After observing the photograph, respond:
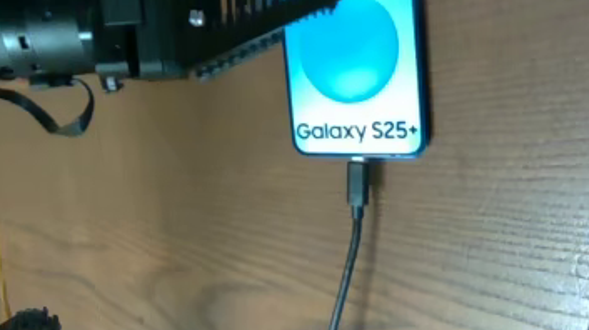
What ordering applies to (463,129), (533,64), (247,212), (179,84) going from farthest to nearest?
(179,84)
(247,212)
(463,129)
(533,64)

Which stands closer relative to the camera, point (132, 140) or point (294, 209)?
point (294, 209)

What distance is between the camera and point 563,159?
0.217 meters

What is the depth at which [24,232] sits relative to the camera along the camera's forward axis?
2.504 ft

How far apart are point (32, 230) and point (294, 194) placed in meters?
0.530

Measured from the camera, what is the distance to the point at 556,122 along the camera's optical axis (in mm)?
216

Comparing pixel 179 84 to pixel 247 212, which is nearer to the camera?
pixel 247 212

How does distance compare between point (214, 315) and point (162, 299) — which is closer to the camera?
point (214, 315)

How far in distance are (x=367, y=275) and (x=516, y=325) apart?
0.284 feet

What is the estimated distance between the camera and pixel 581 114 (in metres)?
0.209

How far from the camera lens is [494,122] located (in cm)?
23.5

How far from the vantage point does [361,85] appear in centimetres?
27.3

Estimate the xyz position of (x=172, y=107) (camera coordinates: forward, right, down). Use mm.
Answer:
(422, -95, -45)

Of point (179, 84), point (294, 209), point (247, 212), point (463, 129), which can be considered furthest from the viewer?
point (179, 84)

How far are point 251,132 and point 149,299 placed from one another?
24.2cm

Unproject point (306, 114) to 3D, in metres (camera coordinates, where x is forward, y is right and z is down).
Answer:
(0.303, 0.007, -0.029)

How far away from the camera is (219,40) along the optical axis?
0.209 metres

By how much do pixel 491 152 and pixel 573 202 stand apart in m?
0.039

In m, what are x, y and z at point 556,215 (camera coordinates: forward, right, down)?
(0.224, 0.109, 0.021)

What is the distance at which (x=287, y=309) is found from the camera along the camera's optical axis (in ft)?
1.204

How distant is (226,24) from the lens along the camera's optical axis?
0.212 metres

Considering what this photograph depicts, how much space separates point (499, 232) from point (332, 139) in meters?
0.099

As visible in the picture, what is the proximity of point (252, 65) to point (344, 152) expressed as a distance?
95 millimetres
